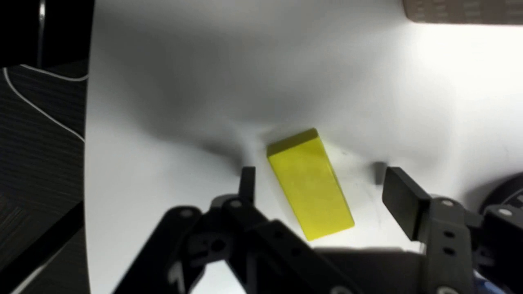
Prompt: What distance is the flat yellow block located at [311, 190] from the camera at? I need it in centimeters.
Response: Depth: 15.9 centimeters.

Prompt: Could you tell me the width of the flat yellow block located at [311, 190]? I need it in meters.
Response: It measures about 0.029 meters.

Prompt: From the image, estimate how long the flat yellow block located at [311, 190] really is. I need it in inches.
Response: around 2.3 inches

